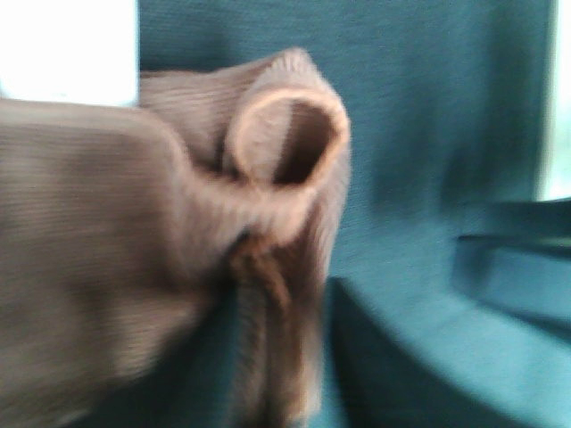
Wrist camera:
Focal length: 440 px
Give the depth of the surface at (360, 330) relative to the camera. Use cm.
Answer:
10.4
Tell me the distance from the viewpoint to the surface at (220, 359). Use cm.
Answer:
9.9
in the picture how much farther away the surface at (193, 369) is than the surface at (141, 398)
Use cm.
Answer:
2.2
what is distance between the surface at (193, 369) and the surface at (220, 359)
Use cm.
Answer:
1.2
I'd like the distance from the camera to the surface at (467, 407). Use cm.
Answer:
6.4
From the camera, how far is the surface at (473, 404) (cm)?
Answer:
6.5
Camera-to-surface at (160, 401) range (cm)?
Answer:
6.5
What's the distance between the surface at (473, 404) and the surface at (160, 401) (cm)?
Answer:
4.6
